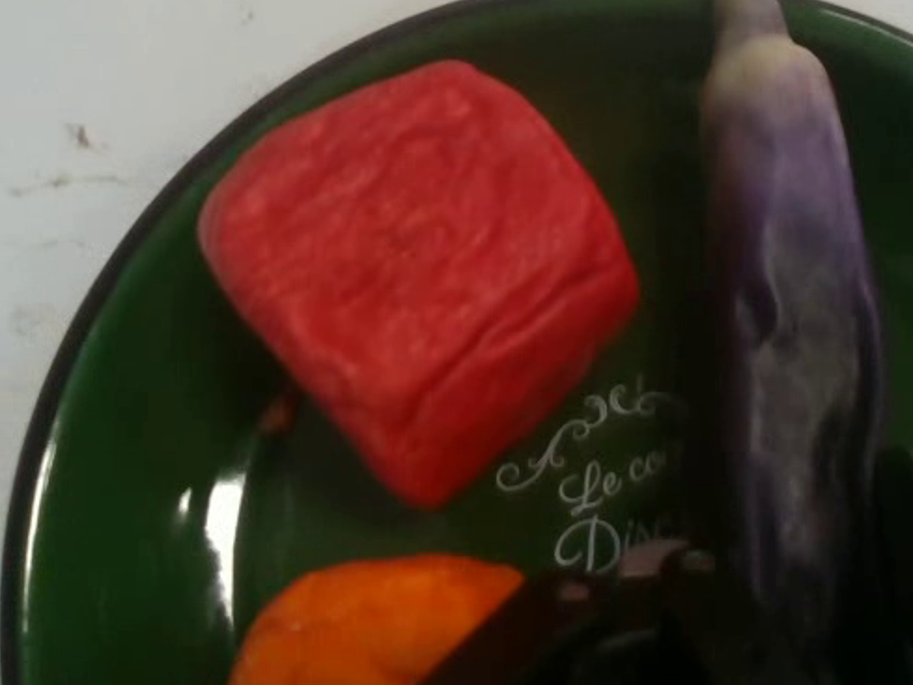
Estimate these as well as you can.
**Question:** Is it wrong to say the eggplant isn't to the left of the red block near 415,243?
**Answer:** no

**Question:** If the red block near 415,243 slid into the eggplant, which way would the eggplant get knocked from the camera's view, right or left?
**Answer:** right

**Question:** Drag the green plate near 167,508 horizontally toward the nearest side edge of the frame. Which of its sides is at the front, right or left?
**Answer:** left

